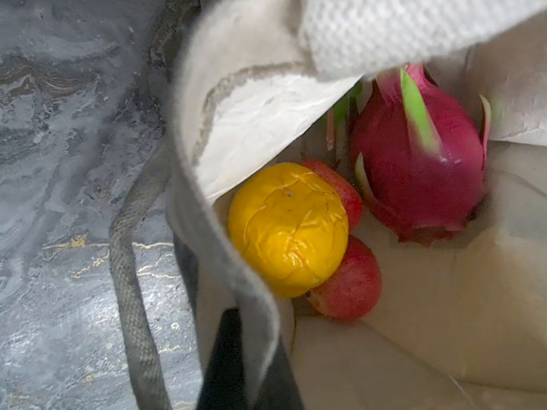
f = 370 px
Query: How far off is the pink dragon fruit at (417,169) from whoever took this picture? A rough figure will do.
Result: About 9 inches
Query: How far off is the yellow-orange fruit at (288,238) from whoever took this picture? A rough figure will do.
Result: About 8 inches
Query: How far off is the surface at (44,212) from whoever took this picture? A rough figure will do.
Result: About 9 inches
Query: How far off is the surface at (331,296) from whoever took this picture? A rough figure will do.
Result: About 10 inches
Query: How far off is the surface at (92,276) from whoever took this picture? A rough figure will do.
Result: About 10 inches
Query: How far off is the surface at (74,113) from whoever took this picture? A rough figure will do.
Result: About 9 inches
Query: How far is the surface at (70,9) from me, looking through this camera? A rough figure will do.
Result: About 8 inches
